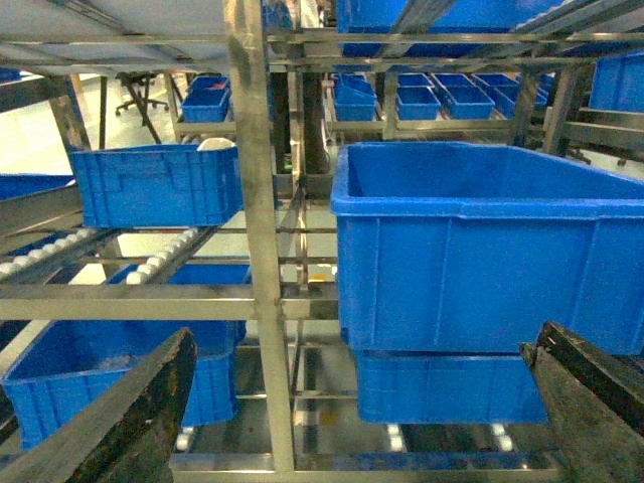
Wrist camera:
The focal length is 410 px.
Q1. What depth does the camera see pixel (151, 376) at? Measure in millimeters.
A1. around 79 millimeters

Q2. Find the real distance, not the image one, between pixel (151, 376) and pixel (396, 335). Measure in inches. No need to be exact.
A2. around 15 inches

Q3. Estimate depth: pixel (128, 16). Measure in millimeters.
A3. around 539 millimeters

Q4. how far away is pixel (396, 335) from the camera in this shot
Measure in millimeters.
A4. around 431 millimeters

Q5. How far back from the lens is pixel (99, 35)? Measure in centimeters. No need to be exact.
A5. around 63 centimeters

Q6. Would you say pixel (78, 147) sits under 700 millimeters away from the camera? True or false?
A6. false

